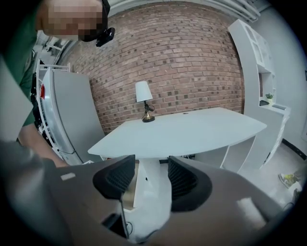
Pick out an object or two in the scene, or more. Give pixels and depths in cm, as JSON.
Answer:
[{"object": "lamp", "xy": [142, 98], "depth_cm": 61.6}, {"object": "brick wall", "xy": [192, 57], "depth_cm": 60.4}]

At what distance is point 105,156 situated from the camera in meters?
0.320

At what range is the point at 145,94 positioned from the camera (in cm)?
61.7

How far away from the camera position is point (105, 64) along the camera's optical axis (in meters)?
0.708

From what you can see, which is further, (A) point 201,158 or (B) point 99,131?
(B) point 99,131

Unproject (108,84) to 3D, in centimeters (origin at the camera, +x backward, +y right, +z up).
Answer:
(-79.0, -55.6, 43.6)

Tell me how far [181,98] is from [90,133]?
3.771 feet

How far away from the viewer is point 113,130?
3.228 ft

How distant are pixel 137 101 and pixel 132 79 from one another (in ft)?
1.052

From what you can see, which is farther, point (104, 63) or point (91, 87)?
point (91, 87)

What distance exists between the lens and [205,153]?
564 mm

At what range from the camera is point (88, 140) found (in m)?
0.670

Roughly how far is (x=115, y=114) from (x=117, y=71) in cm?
54.7

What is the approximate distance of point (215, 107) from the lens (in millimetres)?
731

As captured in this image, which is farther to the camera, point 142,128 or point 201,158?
point 201,158

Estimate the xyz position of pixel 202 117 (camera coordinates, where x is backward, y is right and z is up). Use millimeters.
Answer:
(-544, 420, 19)

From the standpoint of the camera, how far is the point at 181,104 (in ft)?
2.546

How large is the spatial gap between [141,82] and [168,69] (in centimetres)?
34.6
